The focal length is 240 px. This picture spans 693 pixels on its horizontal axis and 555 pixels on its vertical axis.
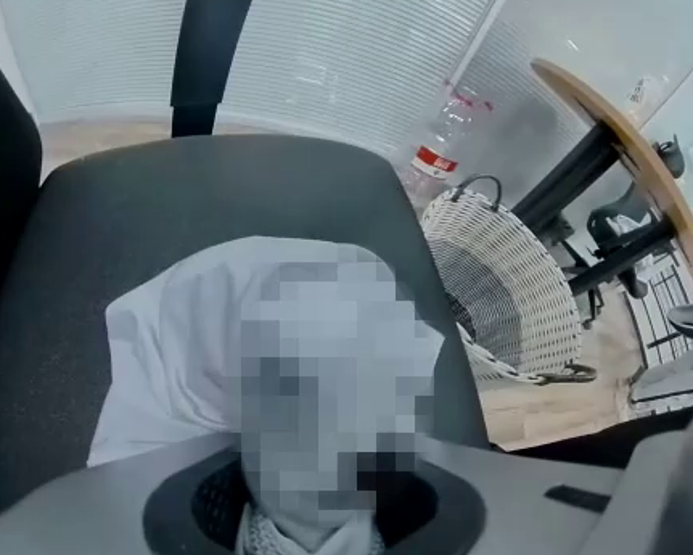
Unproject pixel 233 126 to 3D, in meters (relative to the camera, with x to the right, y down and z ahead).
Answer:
(-0.529, -0.768, 1.034)

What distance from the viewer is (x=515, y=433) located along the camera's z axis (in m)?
0.792

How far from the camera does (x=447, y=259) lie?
25.16 inches

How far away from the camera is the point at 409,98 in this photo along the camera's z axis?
100.5 centimetres

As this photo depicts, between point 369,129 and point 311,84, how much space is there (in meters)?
0.349

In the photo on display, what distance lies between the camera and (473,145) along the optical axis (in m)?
1.187

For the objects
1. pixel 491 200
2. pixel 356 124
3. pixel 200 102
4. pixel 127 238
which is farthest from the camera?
pixel 356 124

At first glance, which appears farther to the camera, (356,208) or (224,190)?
(356,208)

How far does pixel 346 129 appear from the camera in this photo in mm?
1141

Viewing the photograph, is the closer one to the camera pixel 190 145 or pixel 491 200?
pixel 190 145

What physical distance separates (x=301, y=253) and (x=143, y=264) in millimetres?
134

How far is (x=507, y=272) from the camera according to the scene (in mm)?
590

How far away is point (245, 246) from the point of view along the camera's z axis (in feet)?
0.499

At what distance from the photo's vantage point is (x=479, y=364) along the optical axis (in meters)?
0.289

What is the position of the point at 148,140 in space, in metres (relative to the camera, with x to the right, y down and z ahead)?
(-0.860, -0.654, 0.816)

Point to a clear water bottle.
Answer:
(446, 153)

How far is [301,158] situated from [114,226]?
7.92 inches

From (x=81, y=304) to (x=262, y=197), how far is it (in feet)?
0.620
